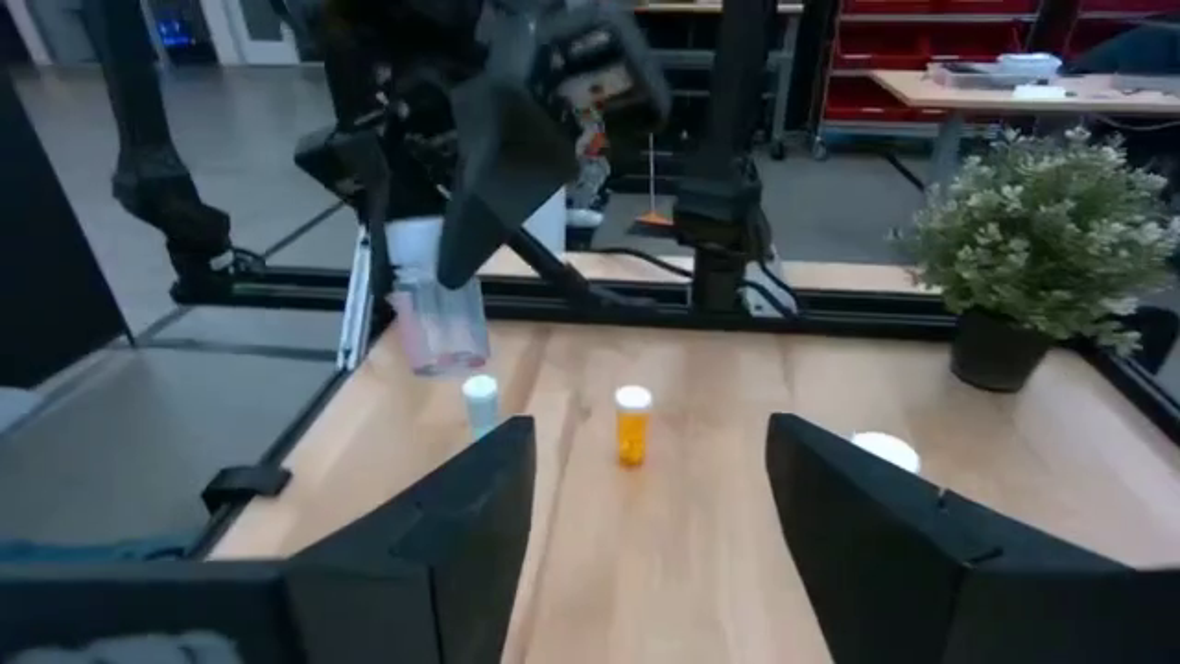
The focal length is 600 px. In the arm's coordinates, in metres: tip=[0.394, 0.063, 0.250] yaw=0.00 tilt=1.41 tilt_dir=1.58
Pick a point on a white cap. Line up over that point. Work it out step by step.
White cap: at (633, 397)
Spot straight below the gripper: below the image
Offset right in the image ≈ 0.013 m
Offset up in the image ≈ 0.282 m
Image right, in the arm's axes = (cos(yaw), sin(yaw)) = (cos(0.00), sin(0.00)) = (1.000, 0.000)
Image up, in the arm's axes = (-sin(yaw), cos(yaw)) = (0.000, 1.000)
Move = offset right × image right + offset up × image up = 0.013 × (1.000, 0.000) + 0.282 × (0.000, 1.000) = (0.013, 0.282) m
Goal = tip + move = (0.394, 0.063) + (0.013, 0.282) = (0.407, 0.345) m
Distance to move = √(0.013² + 0.282²) = 0.282 m
Lined up before moving (within 0.02 m)? 0.282 ≥ 0.02, so no
